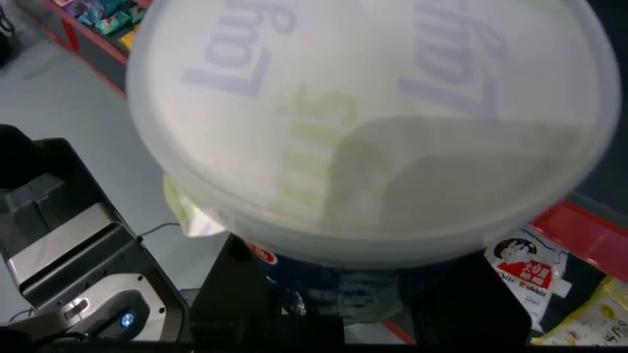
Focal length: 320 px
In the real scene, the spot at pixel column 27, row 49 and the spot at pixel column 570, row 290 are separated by 278 cm, point to point.
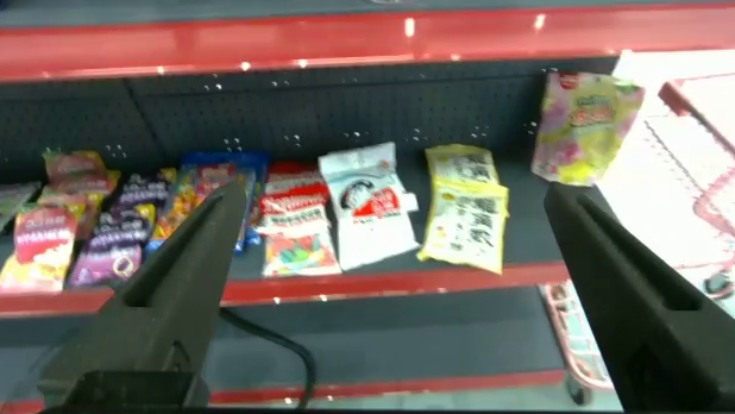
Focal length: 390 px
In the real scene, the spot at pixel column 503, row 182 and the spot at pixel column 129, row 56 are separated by 66 cm, point to point.
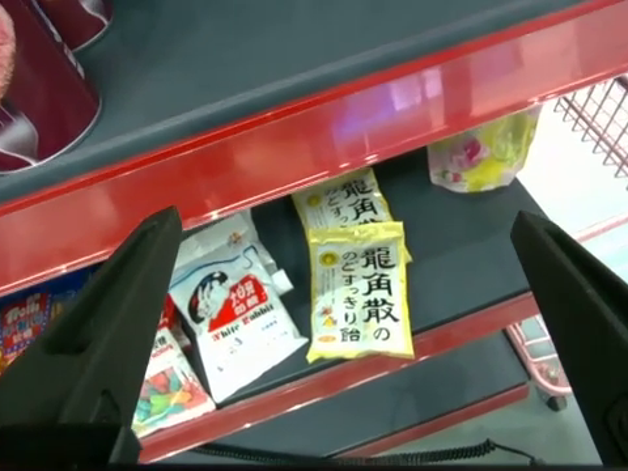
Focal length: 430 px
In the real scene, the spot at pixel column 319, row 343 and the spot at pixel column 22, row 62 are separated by 44 cm, point to point.
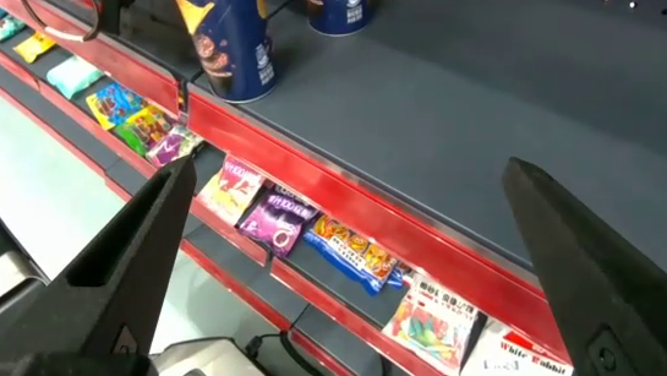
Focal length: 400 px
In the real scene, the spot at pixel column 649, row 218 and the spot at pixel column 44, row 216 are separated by 162 cm, point to point.
